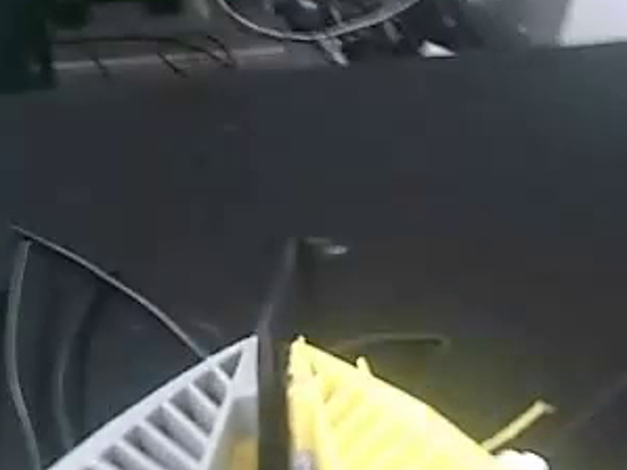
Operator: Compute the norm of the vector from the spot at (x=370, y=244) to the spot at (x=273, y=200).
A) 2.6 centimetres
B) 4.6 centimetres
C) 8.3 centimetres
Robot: B
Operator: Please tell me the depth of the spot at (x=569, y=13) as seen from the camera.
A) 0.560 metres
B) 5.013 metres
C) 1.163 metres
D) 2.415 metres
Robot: C
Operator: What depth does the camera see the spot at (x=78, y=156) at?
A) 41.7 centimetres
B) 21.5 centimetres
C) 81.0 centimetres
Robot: A
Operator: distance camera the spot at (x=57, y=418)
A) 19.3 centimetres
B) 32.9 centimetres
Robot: B
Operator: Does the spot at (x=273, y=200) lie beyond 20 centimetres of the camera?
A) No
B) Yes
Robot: B
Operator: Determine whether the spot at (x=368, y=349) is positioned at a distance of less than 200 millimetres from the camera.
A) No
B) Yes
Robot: A
